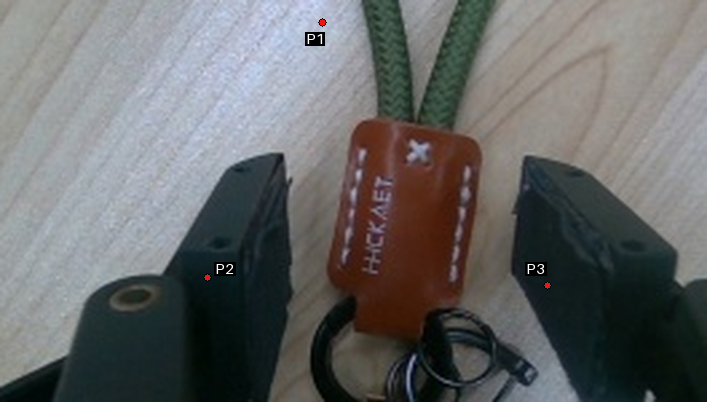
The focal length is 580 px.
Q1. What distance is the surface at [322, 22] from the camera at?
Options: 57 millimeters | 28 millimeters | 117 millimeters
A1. 117 millimeters

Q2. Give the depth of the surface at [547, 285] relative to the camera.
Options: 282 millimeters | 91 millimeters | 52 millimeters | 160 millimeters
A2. 91 millimeters

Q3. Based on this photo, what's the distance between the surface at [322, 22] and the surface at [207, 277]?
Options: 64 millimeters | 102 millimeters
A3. 64 millimeters

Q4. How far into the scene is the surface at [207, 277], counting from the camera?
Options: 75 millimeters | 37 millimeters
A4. 75 millimeters

